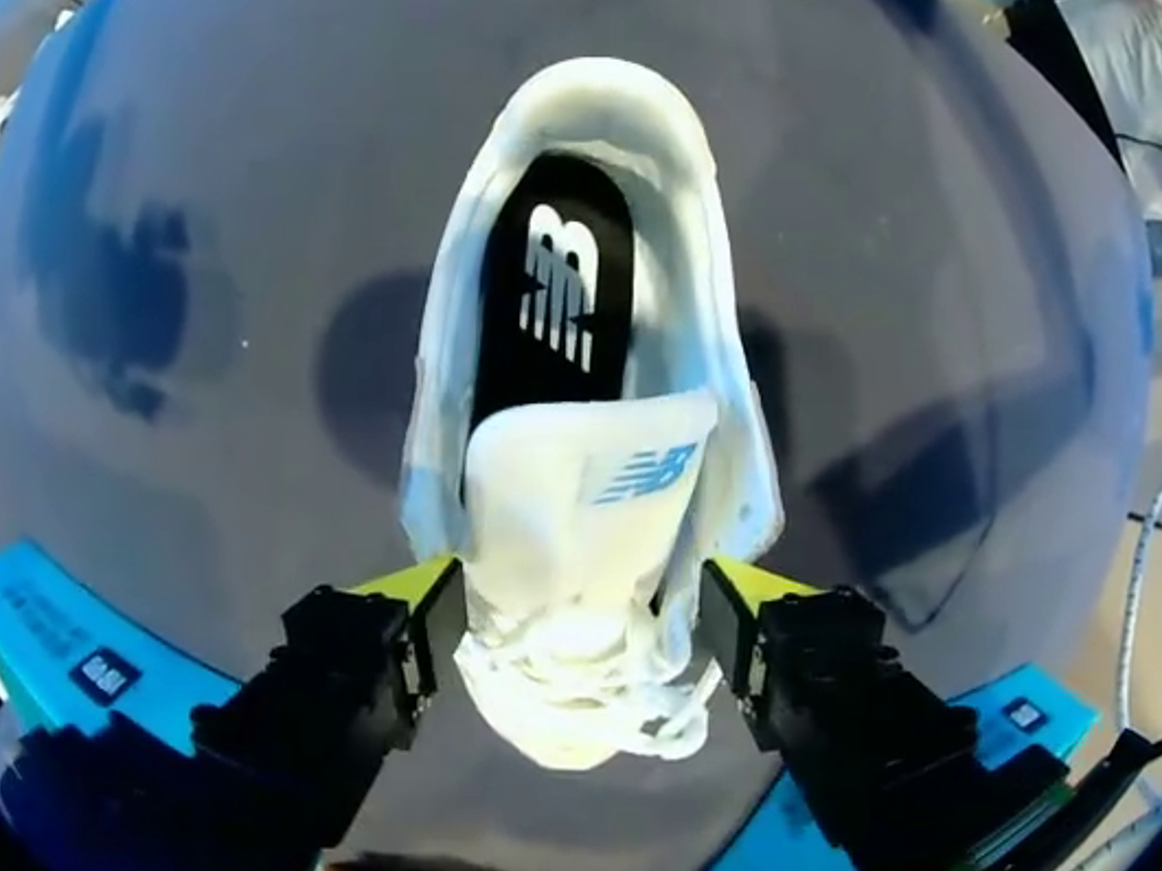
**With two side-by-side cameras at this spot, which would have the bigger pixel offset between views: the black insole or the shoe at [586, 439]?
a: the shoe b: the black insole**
a

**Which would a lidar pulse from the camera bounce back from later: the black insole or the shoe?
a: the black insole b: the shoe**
a

